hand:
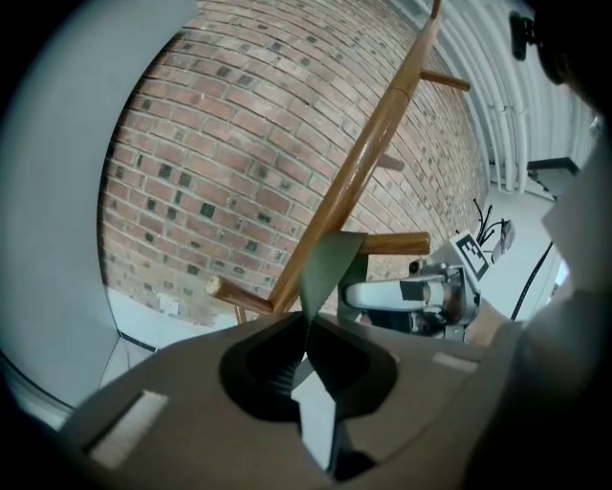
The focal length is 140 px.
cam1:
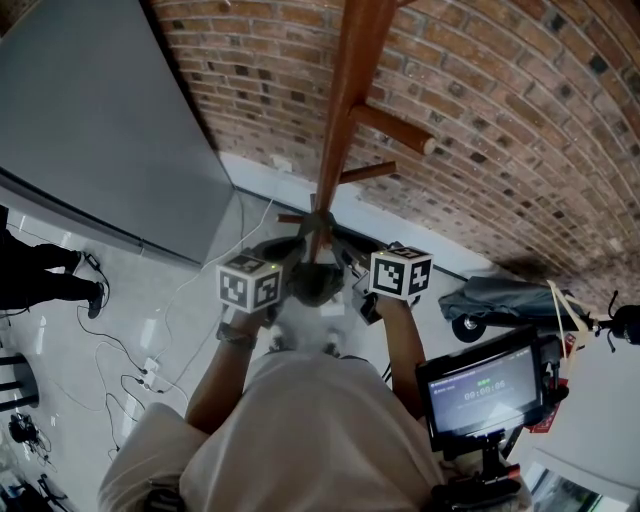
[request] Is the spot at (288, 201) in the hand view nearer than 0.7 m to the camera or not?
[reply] Yes
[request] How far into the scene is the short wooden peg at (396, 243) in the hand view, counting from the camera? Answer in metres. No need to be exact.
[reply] 0.10
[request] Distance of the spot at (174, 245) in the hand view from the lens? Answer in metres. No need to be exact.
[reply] 0.40
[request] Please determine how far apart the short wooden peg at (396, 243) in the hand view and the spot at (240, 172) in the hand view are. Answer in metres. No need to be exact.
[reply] 0.44
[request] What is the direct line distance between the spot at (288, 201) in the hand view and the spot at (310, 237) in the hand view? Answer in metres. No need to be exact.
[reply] 0.34
